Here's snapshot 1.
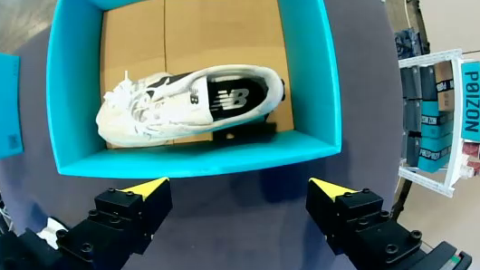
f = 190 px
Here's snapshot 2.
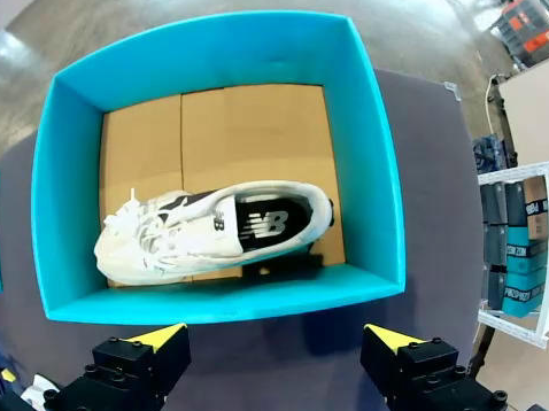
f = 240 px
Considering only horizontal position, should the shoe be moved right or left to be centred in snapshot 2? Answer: right
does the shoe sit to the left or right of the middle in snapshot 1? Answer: left
